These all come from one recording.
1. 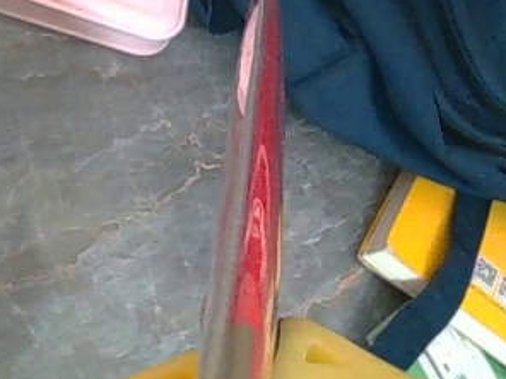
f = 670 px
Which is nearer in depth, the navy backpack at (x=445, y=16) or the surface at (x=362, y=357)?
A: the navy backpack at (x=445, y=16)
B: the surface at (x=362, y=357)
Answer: B
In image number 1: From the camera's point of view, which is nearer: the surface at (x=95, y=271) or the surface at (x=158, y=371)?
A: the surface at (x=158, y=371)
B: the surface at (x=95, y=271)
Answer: A
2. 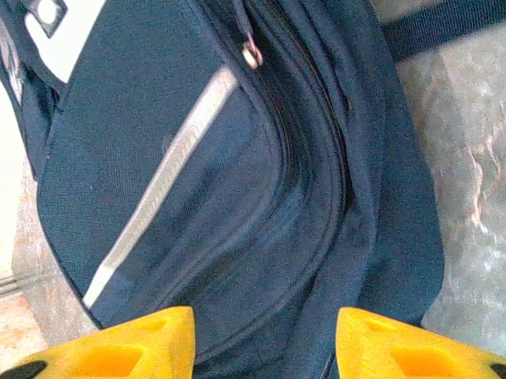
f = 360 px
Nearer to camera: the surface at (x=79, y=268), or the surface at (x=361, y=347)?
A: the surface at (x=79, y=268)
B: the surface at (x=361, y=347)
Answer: B
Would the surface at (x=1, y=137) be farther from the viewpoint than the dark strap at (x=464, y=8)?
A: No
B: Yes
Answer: B
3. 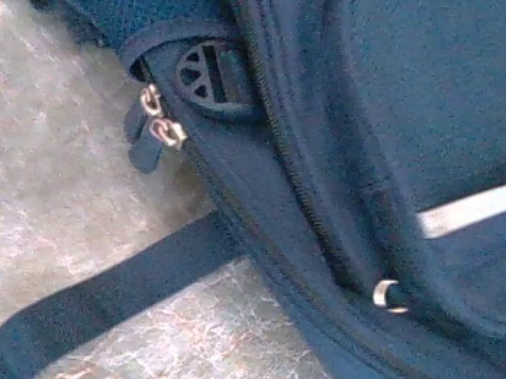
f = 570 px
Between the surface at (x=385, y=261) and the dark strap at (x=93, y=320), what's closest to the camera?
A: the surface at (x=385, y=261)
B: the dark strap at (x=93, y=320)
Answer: A
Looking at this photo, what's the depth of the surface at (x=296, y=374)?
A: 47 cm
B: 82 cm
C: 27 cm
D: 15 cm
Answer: C
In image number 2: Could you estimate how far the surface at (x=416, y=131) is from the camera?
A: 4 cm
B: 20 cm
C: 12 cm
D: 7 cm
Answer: B
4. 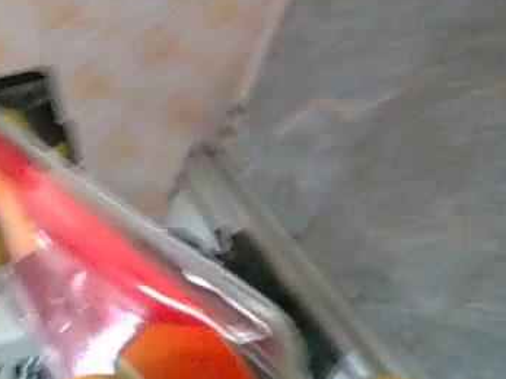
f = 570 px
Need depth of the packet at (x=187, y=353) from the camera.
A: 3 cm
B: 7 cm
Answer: B
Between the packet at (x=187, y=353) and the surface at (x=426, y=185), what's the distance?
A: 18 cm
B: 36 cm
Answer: B
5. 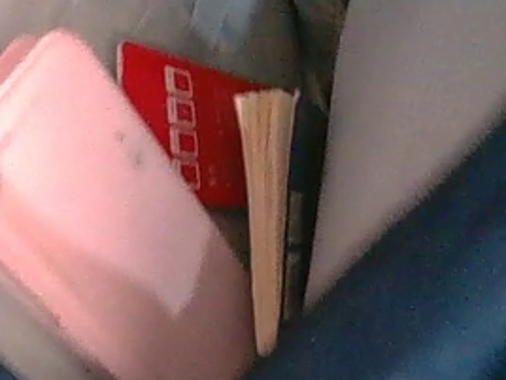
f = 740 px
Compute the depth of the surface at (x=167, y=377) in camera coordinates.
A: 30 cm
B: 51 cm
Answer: A
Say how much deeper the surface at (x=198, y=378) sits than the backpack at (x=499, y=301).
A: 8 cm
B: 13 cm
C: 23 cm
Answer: B
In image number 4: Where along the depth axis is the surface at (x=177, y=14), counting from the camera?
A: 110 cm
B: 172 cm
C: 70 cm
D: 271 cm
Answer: C
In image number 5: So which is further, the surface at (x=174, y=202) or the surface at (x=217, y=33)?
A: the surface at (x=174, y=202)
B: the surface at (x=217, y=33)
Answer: B
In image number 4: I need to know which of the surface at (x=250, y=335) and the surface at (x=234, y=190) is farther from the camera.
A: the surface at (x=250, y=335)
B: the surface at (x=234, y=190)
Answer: B
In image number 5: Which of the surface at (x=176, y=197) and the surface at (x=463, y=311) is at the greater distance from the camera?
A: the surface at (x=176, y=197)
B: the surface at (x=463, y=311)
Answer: A
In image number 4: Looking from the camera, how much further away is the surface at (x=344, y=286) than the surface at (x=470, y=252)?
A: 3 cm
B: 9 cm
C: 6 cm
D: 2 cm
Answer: B
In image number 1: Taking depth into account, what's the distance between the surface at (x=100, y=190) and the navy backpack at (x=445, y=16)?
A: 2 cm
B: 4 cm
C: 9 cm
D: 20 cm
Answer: D
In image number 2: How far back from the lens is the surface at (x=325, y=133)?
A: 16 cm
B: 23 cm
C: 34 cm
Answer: A
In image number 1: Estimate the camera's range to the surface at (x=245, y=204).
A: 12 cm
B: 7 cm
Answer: B
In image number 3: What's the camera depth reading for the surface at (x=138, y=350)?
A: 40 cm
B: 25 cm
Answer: B
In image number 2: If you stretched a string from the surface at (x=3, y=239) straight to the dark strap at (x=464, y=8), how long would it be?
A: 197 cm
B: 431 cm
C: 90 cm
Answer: C
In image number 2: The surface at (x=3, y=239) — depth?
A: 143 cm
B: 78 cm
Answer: B
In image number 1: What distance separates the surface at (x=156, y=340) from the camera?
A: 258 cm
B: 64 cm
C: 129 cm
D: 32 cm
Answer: D
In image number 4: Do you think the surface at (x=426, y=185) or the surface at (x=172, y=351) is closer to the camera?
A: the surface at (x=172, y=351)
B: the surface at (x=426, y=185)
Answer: A
